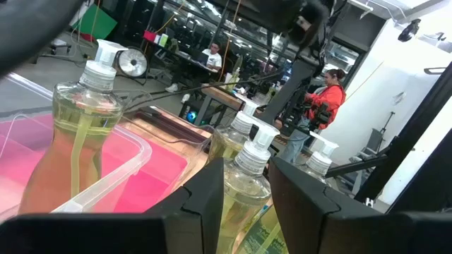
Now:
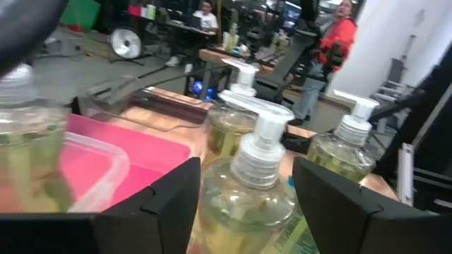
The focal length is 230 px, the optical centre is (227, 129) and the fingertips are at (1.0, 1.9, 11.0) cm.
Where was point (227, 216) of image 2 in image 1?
[229, 187]
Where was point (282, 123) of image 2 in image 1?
[273, 136]
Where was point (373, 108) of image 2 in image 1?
[335, 149]
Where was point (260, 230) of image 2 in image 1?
[248, 200]
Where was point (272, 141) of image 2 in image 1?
[264, 147]
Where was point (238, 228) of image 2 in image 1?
[234, 196]
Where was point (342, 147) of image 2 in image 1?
[310, 173]
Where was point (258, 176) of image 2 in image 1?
[252, 166]
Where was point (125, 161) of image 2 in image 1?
[149, 150]
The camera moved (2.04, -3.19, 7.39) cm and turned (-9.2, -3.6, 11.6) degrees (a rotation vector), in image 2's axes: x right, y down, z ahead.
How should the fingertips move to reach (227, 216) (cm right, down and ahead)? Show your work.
Same point in image 1: (229, 187)
Lens distortion: small
With the camera's turn undone = (229, 187) rotated by (9.2, 3.6, -11.6) degrees = (251, 146)
Shift in y = 146 - 216 = -70 px
Pixels from centre = 146 - 129 = 17 px
Depth = (focal length · move down - pixels from centre · move ahead) / shift = (230 · (-3.19) - 17 · 7.39) / (-70) = (-733.7 - 125.63) / (-70) = -859.33 / (-70) = 12.3 cm
Right of the camera = (x - centre x) · depth / focal length = (227 - 227) · 12.3 / 230 = 0.0 cm
Down from the camera = (y - centre y) · depth / focal length = (216 - 129) · 12.3 / 230 = 4.7 cm
From the fingertips = (right, down, depth) - fingertips = (0.0, 4.7, 12.3) - (1.0, 1.9, 11.0) = (-1.0, 2.8, 1.3) cm
Between the fingers? no
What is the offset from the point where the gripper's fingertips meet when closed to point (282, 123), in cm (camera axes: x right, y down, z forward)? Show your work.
Same point in image 1: (273, 136)
Lens distortion: small
With the camera's turn undone = (273, 136) rotated by (9.2, 3.6, -11.6) degrees = (285, 88)
Shift in y = 88 - 123 = -35 px
Pixels from centre = 88 - 129 = -41 px
Depth = (focal length · move down - pixels from centre · move ahead) / shift = (230 · (-3.19) - (-41) · 7.39) / (-35) = (-733.7 - (-302.99)) / (-35) = -430.71 / (-35) = 12.3 cm
Right of the camera = (x - centre x) · depth / focal length = (282 - 227) · 12.3 / 230 = 2.9 cm
Down from the camera = (y - centre y) · depth / focal length = (123 - 129) · 12.3 / 230 = -0.3 cm
From the fingertips = (right, down, depth) - fingertips = (2.9, -0.3, 12.3) - (1.0, 1.9, 11.0) = (1.9, -2.2, 1.3) cm
Between the fingers? no
